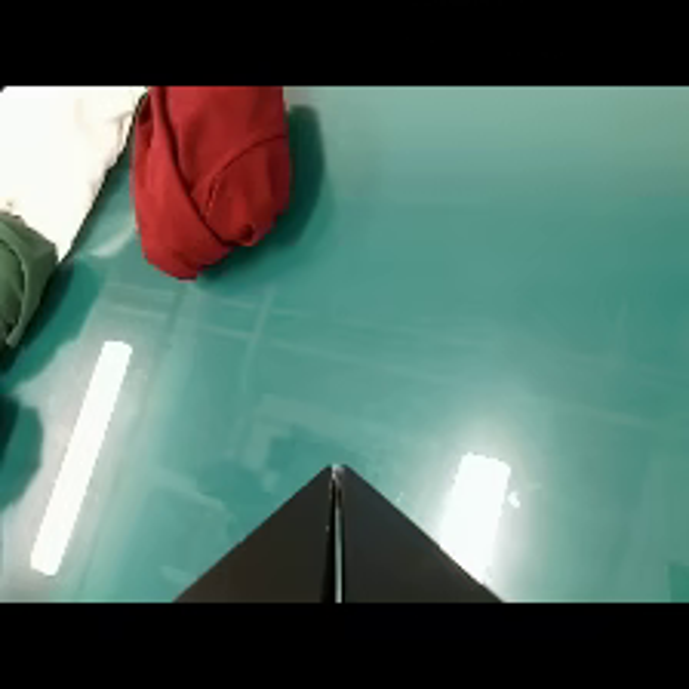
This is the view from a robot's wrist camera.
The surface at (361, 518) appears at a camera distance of 13.8 cm.
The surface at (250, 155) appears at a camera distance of 56.5 cm.
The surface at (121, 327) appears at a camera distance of 73.2 cm.
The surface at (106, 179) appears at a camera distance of 80.8 cm.
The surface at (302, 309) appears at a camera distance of 61.1 cm.
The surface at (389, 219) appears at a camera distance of 58.8 cm.
